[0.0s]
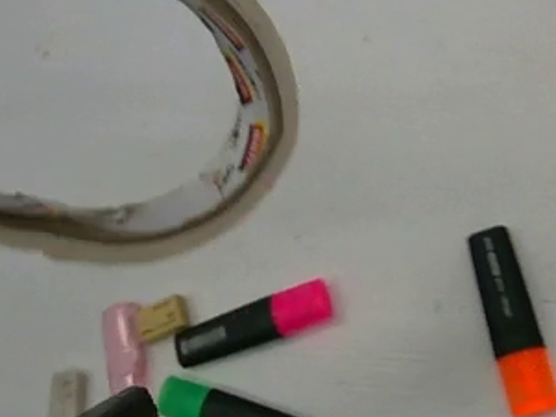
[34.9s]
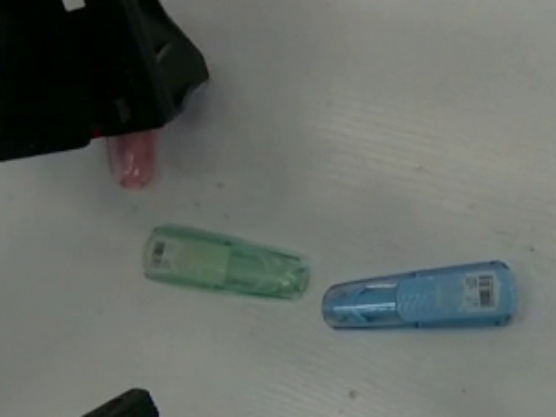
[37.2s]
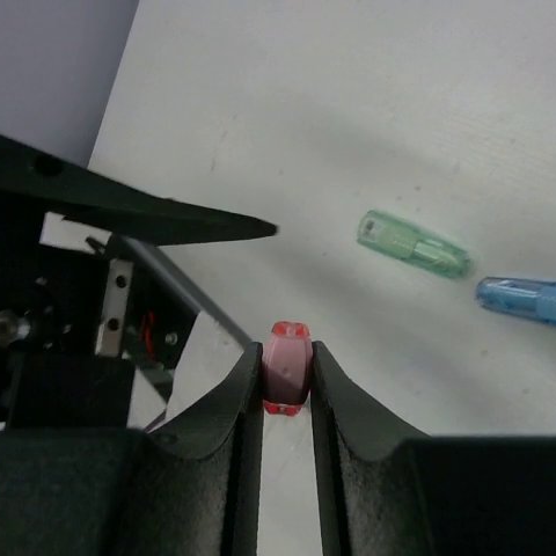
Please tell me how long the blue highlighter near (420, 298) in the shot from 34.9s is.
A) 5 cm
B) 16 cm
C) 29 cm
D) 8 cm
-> D)
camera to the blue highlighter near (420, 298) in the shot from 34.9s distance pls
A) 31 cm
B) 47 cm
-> A)
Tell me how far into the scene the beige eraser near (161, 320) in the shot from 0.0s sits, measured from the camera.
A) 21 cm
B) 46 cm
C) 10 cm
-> B)
